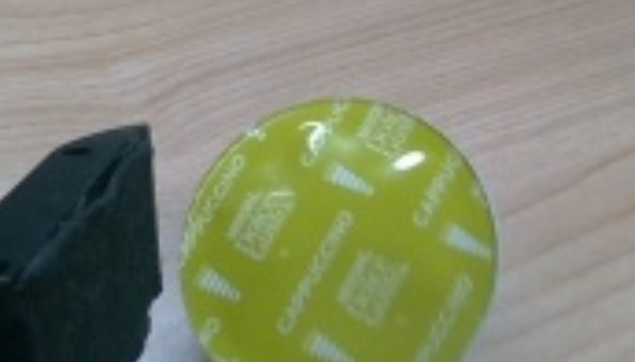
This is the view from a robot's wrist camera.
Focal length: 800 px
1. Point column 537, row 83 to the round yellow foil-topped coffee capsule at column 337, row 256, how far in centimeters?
10.3 centimeters
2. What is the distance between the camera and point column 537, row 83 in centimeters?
20.3 centimeters
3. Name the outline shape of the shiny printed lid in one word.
Circle
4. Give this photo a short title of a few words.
Yellow-green capsule on wood grain
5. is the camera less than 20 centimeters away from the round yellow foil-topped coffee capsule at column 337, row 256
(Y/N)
Y
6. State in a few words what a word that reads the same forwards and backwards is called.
A palindrome
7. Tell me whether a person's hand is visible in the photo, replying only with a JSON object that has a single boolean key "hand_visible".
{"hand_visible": false}
